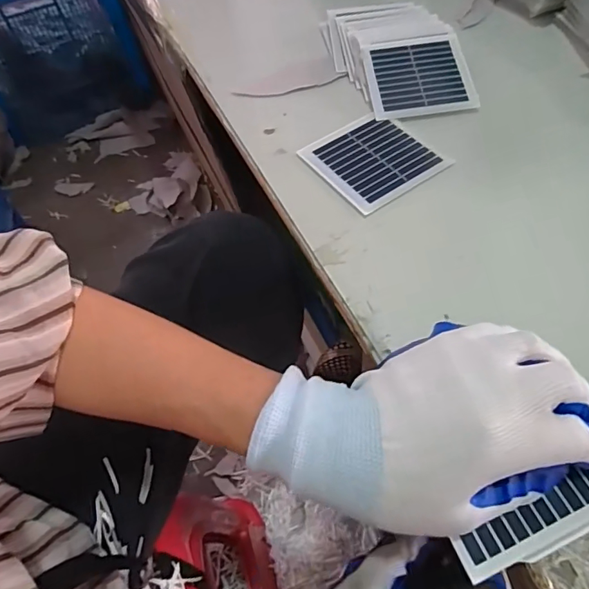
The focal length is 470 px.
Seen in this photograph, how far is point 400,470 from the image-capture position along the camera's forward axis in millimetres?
215

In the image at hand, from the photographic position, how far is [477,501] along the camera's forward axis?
0.709ft

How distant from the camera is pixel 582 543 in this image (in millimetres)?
644

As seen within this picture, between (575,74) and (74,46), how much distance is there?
1641mm

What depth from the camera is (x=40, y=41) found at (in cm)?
151.3

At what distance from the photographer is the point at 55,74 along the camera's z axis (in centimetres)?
160.0

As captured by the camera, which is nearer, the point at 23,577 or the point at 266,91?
the point at 23,577

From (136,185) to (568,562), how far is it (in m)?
1.44

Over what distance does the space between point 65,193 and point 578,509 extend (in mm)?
1646

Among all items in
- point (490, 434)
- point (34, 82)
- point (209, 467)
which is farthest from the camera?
point (34, 82)

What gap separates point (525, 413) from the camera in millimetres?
207

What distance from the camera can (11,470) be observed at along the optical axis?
1.300 feet

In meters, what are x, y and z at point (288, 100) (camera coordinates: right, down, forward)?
(-0.006, -0.189, 0.443)

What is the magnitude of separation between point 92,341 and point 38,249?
0.06m

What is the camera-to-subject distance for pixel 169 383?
259 millimetres

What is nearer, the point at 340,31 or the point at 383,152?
the point at 383,152

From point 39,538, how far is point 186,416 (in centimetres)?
18.1

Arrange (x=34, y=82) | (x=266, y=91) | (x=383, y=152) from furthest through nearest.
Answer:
(x=34, y=82)
(x=266, y=91)
(x=383, y=152)

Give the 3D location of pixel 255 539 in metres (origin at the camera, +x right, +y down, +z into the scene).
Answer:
(-0.067, 0.427, 0.877)

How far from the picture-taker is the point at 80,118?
67.59 inches

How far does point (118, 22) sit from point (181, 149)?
0.46 m

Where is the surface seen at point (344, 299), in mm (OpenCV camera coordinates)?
(34, 3, 318)

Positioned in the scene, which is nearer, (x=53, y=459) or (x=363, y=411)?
(x=363, y=411)
